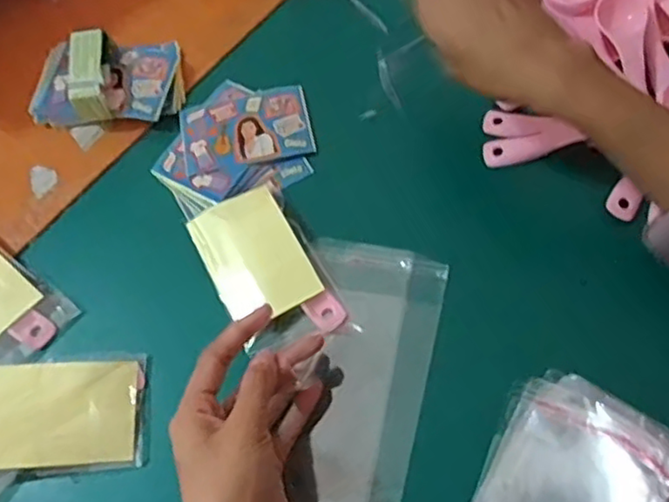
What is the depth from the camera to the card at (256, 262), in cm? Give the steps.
Opposite edges: (223, 201), (283, 313)
True span parallel to the image plane ~ 8.3 cm
Apparent span = sqrt((283 - 223)**2 + (313 - 201)**2) = 127 px
Focal length ~ 630 px
Depth = focal length * true span / apparent span = 630 * 8.3 / 127 = 41.2 cm
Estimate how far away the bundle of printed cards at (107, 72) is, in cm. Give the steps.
Opposite edges: (31, 99), (184, 90)
True span parallel to the image plane ~ 11.3 cm
Apparent span = sqrt((184 - 31)**2 + (99 - 90)**2) = 153 px
Depth = focal length * true span / apparent span = 630 * 11.3 / 153 = 46.5 cm
